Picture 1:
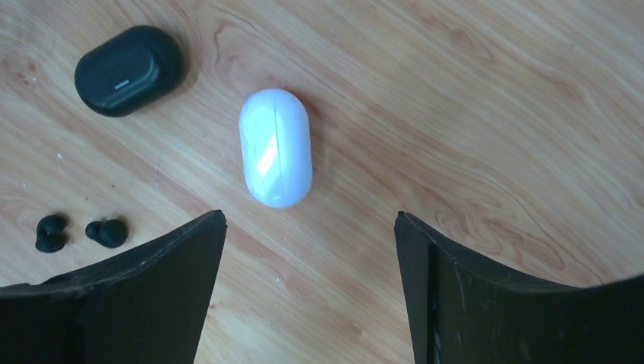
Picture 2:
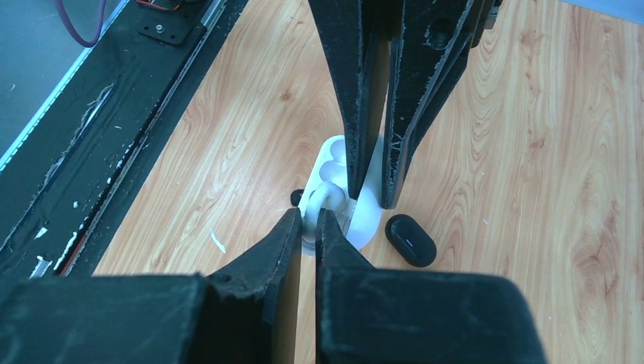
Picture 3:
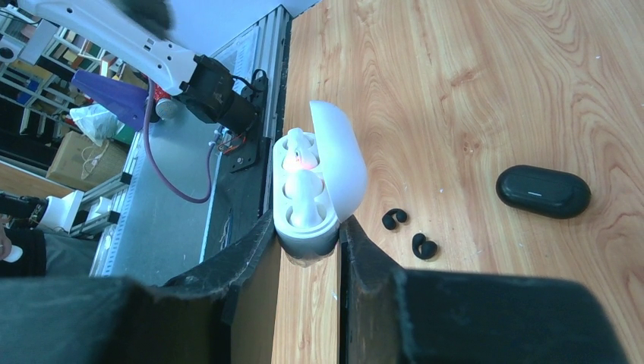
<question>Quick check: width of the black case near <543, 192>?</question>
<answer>1.6 inches</answer>
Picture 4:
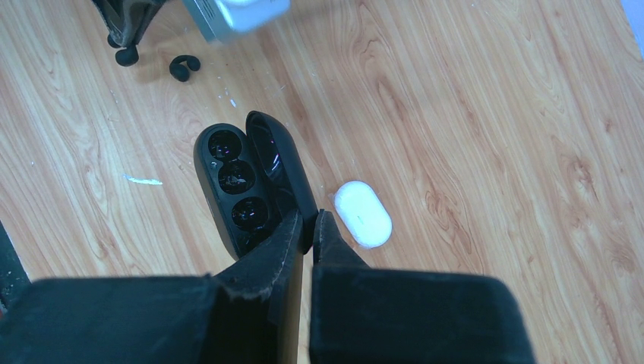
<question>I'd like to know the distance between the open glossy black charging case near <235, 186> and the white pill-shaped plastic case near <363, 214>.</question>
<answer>7.2 inches</answer>
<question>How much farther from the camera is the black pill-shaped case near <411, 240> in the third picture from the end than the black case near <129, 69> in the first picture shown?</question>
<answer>7.5 inches</answer>
